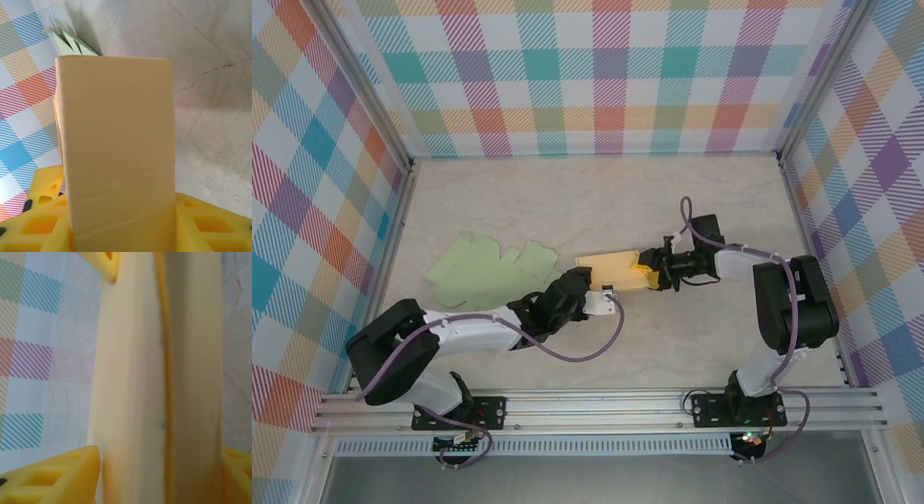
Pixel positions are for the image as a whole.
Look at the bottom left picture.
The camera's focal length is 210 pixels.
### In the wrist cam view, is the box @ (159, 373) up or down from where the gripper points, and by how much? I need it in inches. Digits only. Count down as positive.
-1.7

